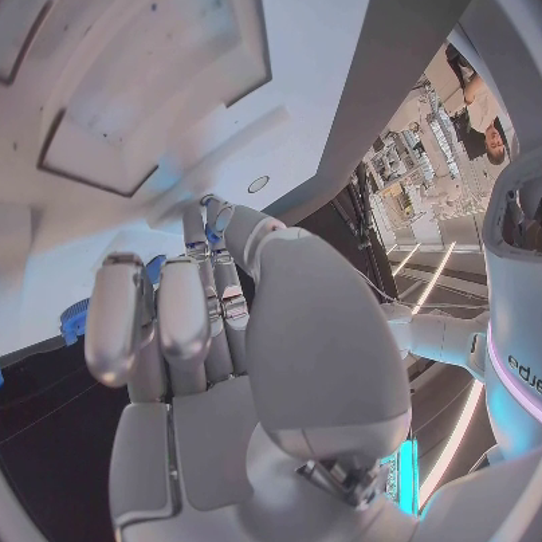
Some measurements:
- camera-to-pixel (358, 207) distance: 26.6 inches
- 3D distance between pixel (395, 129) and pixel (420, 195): 54.8 inches
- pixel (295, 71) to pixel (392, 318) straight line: 18.2 inches
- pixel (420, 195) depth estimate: 96.8 inches
